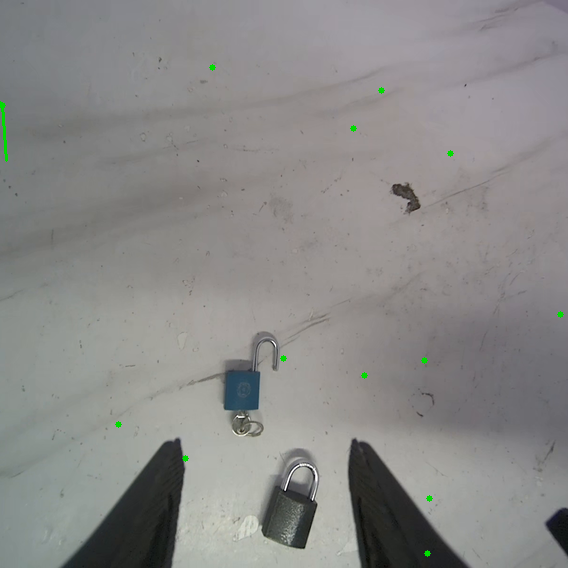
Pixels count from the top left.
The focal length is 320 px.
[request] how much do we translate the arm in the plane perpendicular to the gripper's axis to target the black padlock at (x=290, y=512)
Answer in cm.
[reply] 1.6 centimetres right and 14.5 centimetres down.
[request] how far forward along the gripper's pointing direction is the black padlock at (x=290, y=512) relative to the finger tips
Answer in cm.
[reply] 6.8 centimetres.
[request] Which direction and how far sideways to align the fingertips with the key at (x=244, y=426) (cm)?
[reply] 1.6 centimetres left.
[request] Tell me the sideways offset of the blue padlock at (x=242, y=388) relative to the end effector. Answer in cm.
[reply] 1.7 centimetres left.
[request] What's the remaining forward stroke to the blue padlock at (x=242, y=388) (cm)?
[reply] 10.6 centimetres.
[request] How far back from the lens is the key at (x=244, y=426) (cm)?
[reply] 22.7 centimetres.
